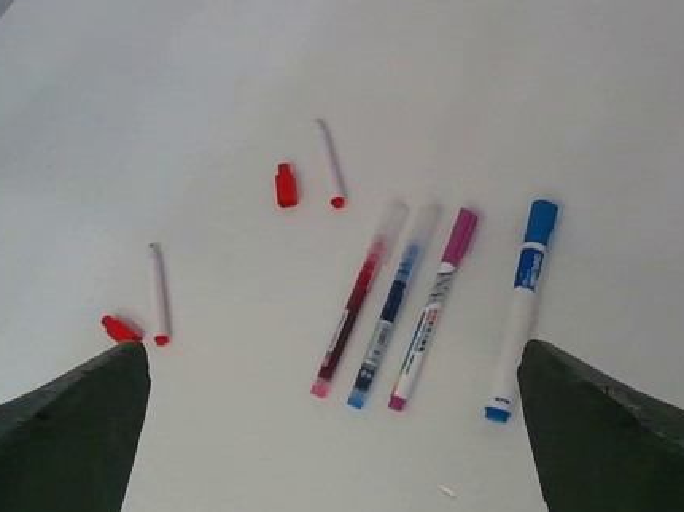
Q: you're the gripper. is the magenta-capped pen located at (465, 228) less than 30 inches from your fingertips?
A: yes
Q: to reach the red cap located at (288, 199) do the jaws go right?
A: no
Q: Sideways adjustment for the blue pen located at (428, 215)?
A: right by 2.5 inches
Q: Does reaching the red pen located at (379, 248) mean moving the hand left or right?
A: right
Q: Tell me how far into the scene the blue pen located at (428, 215) sits, measured from the camera.
A: 16.8 inches
Q: How far ahead, along the approach direction, is the red pen located at (379, 248) from the gripper fingers?
A: 8.0 inches
Q: Distance from the jaw tips to the red cap located at (288, 199) along the approach axis?
A: 9.9 inches
